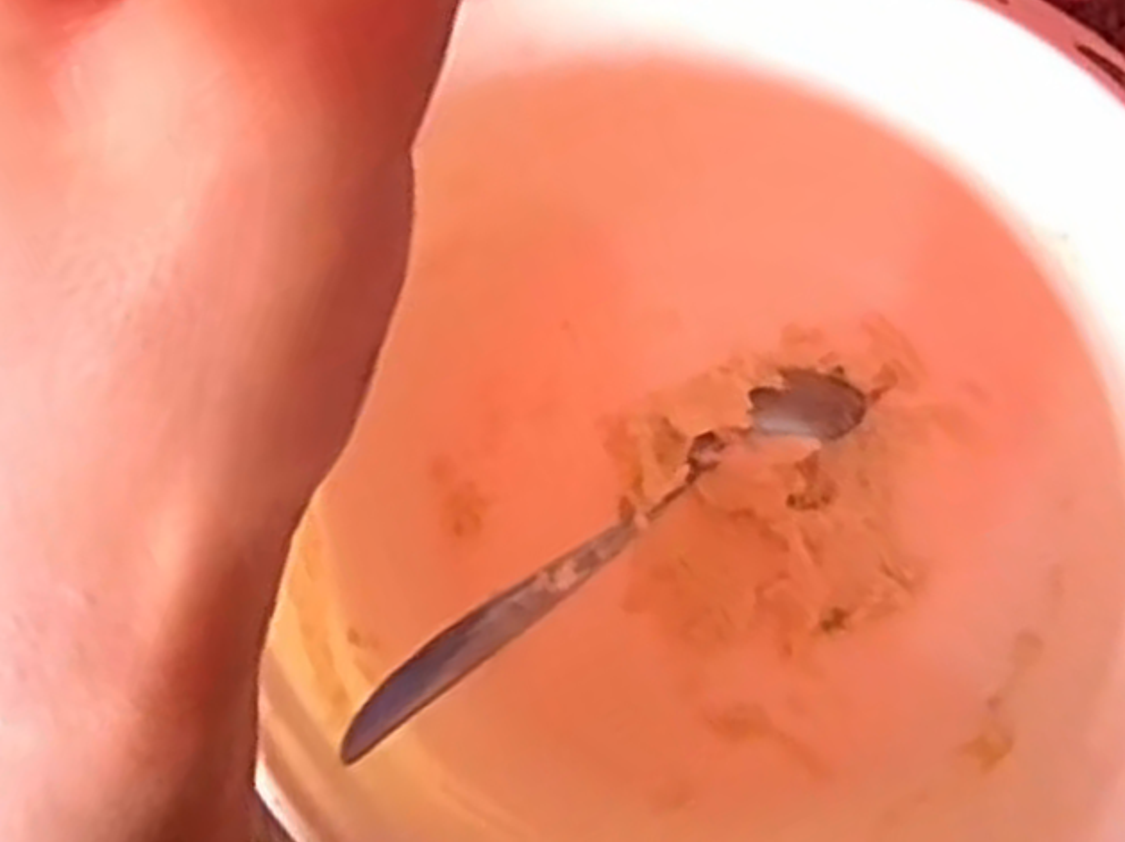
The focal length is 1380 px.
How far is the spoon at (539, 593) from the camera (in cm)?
33.9
